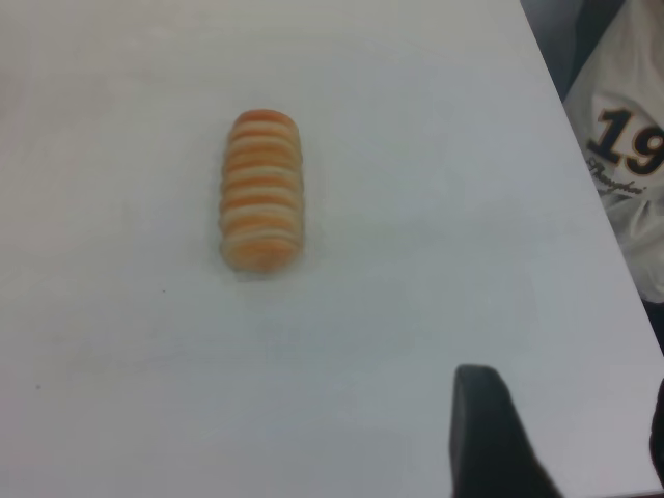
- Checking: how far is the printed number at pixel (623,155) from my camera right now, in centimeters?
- about 65.6 cm
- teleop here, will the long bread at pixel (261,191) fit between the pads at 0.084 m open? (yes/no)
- yes
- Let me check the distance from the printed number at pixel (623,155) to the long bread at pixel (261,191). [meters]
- about 0.403 m
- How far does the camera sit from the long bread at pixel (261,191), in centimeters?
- about 47.0 cm
